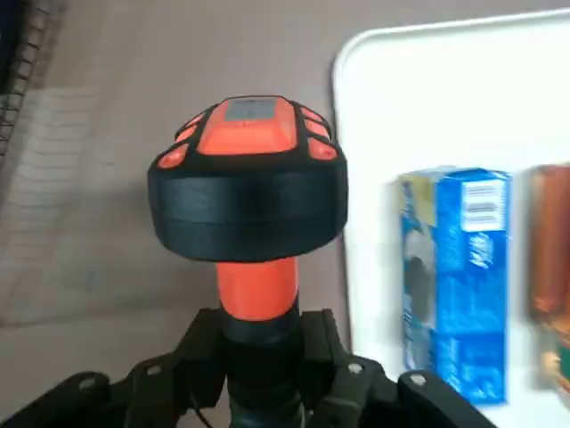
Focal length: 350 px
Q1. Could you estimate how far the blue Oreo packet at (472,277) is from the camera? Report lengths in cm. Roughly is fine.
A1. Maybe 24 centimetres.

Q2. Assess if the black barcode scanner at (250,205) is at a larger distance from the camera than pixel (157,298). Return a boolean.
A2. false

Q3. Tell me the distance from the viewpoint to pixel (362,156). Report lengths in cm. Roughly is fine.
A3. About 28 centimetres.

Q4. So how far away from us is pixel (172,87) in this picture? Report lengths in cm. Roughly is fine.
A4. Somewhere near 28 centimetres.

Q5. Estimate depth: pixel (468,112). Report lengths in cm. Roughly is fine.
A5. Depth: 28 centimetres.

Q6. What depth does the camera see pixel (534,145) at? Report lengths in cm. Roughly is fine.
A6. The depth is 28 centimetres.

